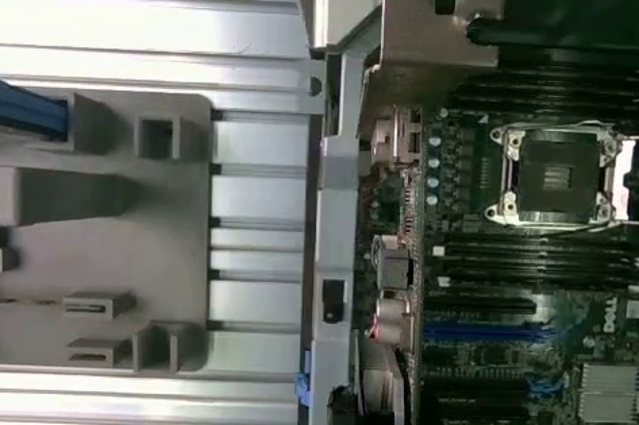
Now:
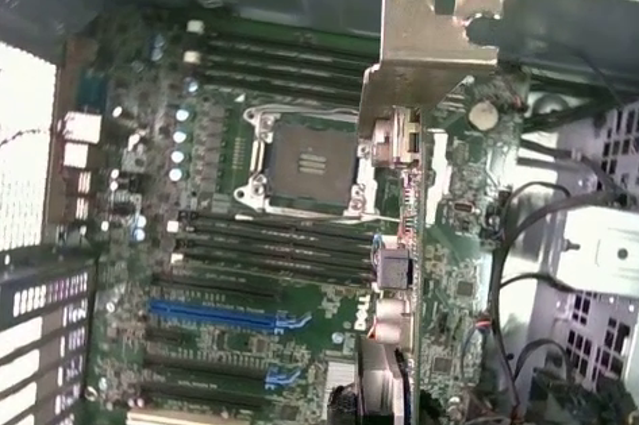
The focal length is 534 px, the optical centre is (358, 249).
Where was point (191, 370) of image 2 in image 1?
[449, 387]
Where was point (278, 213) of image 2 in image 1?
[527, 228]
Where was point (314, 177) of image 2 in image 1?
[560, 189]
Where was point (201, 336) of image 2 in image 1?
[459, 353]
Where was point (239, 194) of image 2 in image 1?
[490, 213]
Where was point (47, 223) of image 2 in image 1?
hidden
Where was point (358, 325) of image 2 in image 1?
[607, 327]
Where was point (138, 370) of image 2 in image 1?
hidden
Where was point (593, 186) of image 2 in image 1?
out of view
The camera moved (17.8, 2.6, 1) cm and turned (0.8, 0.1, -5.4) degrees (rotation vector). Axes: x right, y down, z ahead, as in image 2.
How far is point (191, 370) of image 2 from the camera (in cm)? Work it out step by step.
Match in image 1: (449, 387)
Lens distortion: small
Without the rotation = (449, 387) rotated by (-0.8, -0.1, 5.4) degrees = (435, 403)
Shift in x = 435 - 191 = 244 px
Pixels from centre = 435 - 358 = 77 px
Depth = (focal length * move right - pixels from centre * move ahead) / shift = (534 * 17.8 - 77 * 1) / 244 = (9505.2 - 77) / 244 = 9428.2 / 244 = 38.6 cm
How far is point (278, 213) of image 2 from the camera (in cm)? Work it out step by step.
Match in image 1: (527, 228)
Lens distortion: small
Without the rotation = (527, 228) rotated by (-0.8, -0.1, 5.4) degrees = (527, 251)
Shift in x = 527 - 278 = 249 px
Pixels from centre = 527 - 358 = 169 px
Depth = (focal length * move right - pixels from centre * move ahead) / shift = (534 * 17.8 - 169 * 1) / 249 = (9505.2 - 169) / 249 = 9336.2 / 249 = 37.5 cm
